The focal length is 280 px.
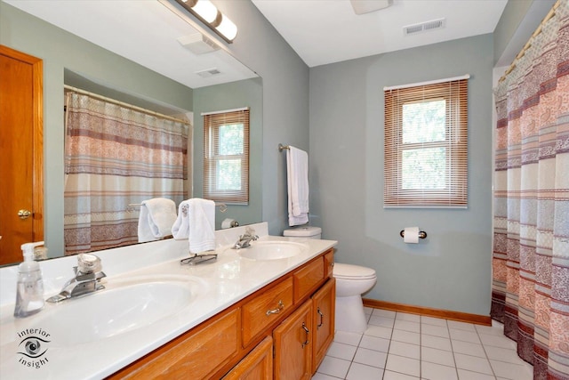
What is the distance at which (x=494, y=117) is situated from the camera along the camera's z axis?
228cm

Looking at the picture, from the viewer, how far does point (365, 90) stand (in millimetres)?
2691

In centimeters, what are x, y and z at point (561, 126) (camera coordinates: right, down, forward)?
(121, -27, 122)

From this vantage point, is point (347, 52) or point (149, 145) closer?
point (149, 145)

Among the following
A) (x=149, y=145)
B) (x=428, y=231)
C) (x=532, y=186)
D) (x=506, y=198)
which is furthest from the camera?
(x=428, y=231)

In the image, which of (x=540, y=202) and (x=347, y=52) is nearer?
(x=540, y=202)

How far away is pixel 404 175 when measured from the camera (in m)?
2.52

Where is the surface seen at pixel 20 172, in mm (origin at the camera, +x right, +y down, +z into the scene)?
(-782, -53, 832)

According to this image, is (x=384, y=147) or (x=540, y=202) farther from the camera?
(x=384, y=147)

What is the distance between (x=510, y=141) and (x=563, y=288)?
112 cm

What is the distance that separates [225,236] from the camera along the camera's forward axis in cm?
169

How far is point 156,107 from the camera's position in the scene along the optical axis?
128cm

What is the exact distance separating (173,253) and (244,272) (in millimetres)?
402

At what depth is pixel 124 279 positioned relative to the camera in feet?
3.27

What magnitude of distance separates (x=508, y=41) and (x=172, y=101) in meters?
2.23

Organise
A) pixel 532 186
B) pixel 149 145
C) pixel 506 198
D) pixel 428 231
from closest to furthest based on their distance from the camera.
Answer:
pixel 149 145
pixel 532 186
pixel 506 198
pixel 428 231

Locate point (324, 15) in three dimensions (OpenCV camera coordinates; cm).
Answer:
(29, -128, 206)

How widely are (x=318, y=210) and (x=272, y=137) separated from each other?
40.3 inches

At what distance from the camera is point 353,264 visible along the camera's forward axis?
2.70m

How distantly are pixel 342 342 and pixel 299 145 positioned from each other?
1.69m

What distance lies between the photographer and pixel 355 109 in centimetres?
273

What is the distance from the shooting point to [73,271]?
3.09ft

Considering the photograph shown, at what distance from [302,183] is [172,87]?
1404 mm
